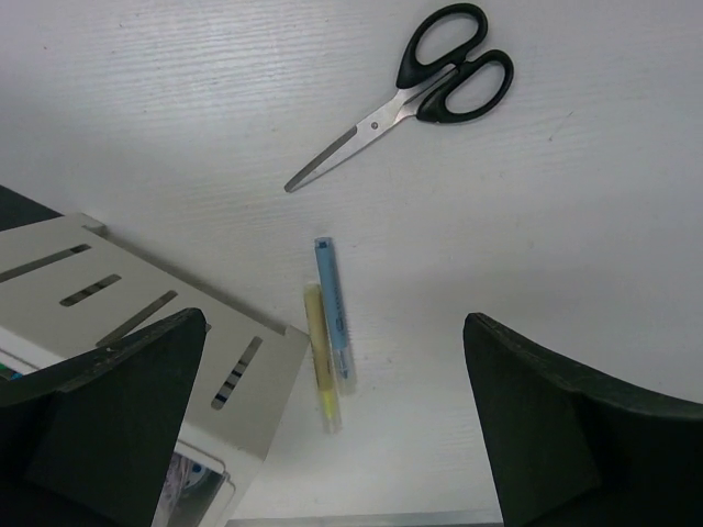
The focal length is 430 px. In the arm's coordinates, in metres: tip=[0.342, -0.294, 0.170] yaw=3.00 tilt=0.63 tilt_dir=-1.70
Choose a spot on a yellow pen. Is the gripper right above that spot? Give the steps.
Yellow pen: at (321, 357)
Going straight down, the gripper lands at: (343, 238)
Error right in the image ≈ -0.016 m
Error up in the image ≈ -0.087 m
Image right, in the arm's axes = (cos(yaw), sin(yaw)) = (cos(3.00), sin(3.00)) = (-0.990, 0.141)
Image up, in the arm's axes = (-sin(yaw), cos(yaw)) = (-0.141, -0.990)
Move = error right · image right + error up · image up = -0.016 · (-0.990, 0.141) + (-0.087) · (-0.141, -0.990) = (0.028, 0.084) m
Target = tip + move = (0.342, -0.294) + (0.028, 0.084) = (0.370, -0.210) m
Distance to move = √(0.028² + 0.084²) = 0.089 m
Lined up (within 0.02 m)? 0.089 ≥ 0.02, so no
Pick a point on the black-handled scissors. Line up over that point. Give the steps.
Black-handled scissors: at (406, 99)
Going straight down, the gripper lands at: (343, 238)
Error right in the image ≈ 0.040 m
Error up in the image ≈ 0.090 m
Image right, in the arm's axes = (cos(yaw), sin(yaw)) = (cos(3.00), sin(3.00)) = (-0.990, 0.141)
Image up, in the arm's axes = (-sin(yaw), cos(yaw)) = (-0.141, -0.990)
Move = error right · image right + error up · image up = 0.040 · (-0.990, 0.141) + 0.090 · (-0.141, -0.990) = (-0.052, -0.083) m
Target = tip + move = (0.342, -0.294) + (-0.052, -0.083) = (0.290, -0.377) m
Distance to move = √((-0.052)² + (-0.083)²) = 0.098 m
Lined up to begin with (within 0.02 m)? 0.098 ≥ 0.02, so no
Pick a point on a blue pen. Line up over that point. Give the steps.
Blue pen: at (333, 307)
Going straight down, the gripper lands at: (343, 238)
Error right in the image ≈ -0.006 m
Error up in the image ≈ -0.048 m
Image right, in the arm's axes = (cos(yaw), sin(yaw)) = (cos(3.00), sin(3.00)) = (-0.990, 0.141)
Image up, in the arm's axes = (-sin(yaw), cos(yaw)) = (-0.141, -0.990)
Move = error right · image right + error up · image up = -0.006 · (-0.990, 0.141) + (-0.048) · (-0.141, -0.990) = (0.013, 0.047) m
Target = tip + move = (0.342, -0.294) + (0.013, 0.047) = (0.355, -0.247) m
Distance to move = √(0.013² + 0.047²) = 0.049 m
Lined up to begin with (within 0.02 m)? 0.049 ≥ 0.02, so no
